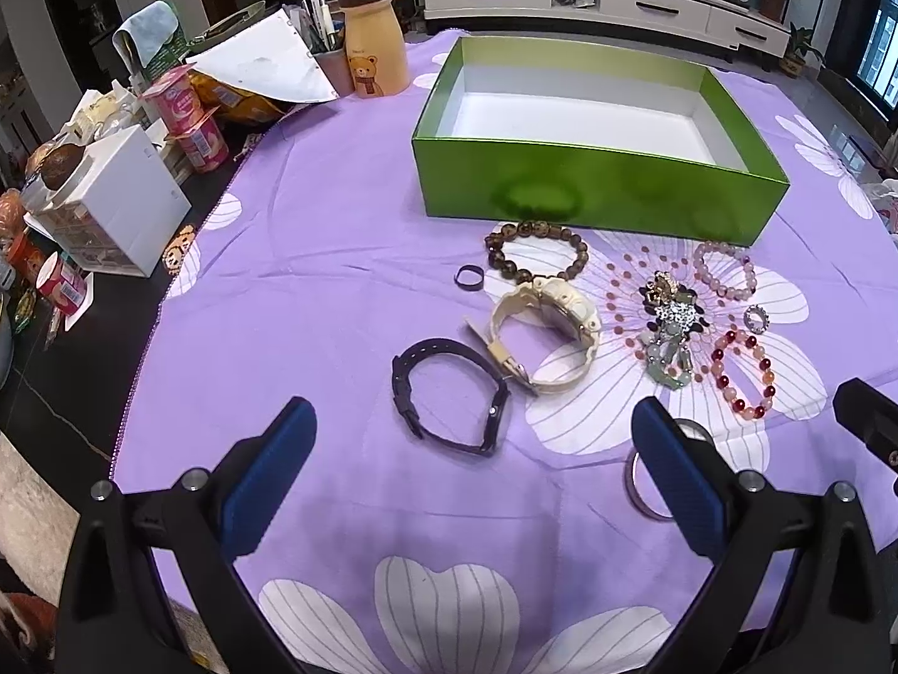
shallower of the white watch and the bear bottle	The white watch
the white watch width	6.0 cm
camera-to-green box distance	23.1 cm
